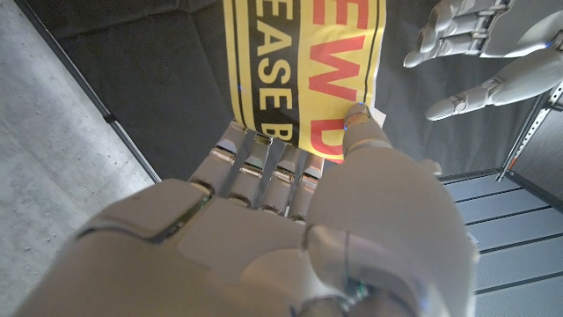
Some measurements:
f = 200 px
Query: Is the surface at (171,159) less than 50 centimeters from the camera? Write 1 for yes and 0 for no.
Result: 0
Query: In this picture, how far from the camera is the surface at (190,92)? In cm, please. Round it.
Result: I'd say 63 centimeters.
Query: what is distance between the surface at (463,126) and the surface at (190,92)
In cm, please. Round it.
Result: They're about 101 centimeters apart.
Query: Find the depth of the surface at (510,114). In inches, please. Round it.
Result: 29 inches.
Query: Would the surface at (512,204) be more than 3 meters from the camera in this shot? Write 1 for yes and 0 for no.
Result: 0
